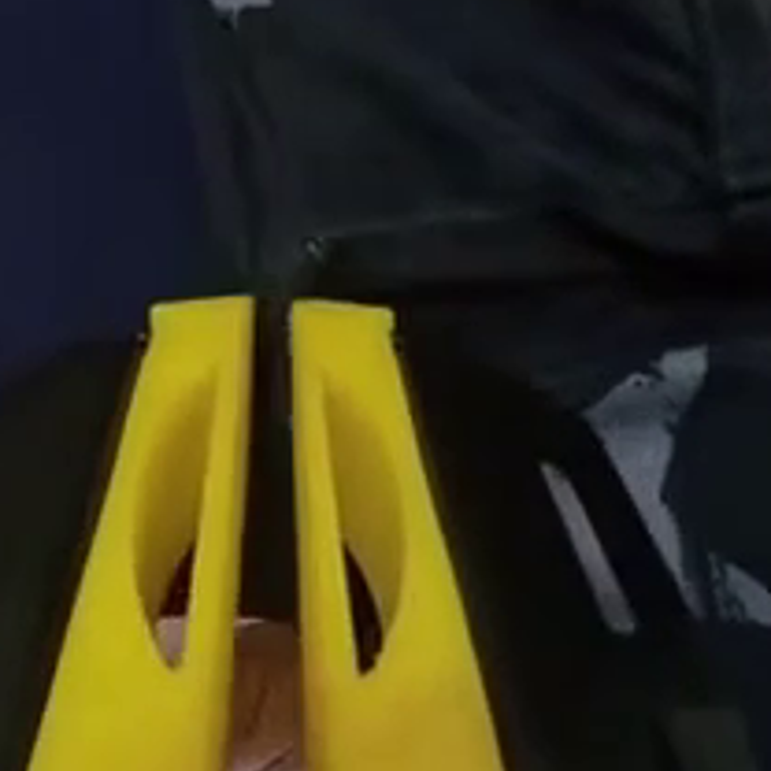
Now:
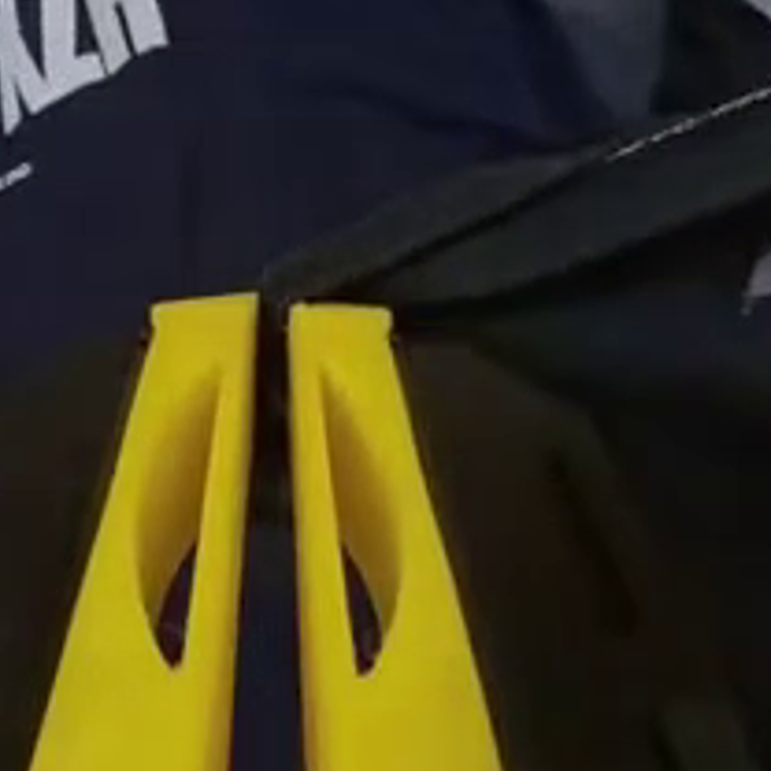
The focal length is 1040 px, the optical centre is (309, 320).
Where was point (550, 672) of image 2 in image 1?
on the gripper
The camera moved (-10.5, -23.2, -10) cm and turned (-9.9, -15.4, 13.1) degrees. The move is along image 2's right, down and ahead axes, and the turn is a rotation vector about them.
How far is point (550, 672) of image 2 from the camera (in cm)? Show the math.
Same point in image 1: it moves with the camera, so can't triangulate
Depth by eye ~ 7.9 cm
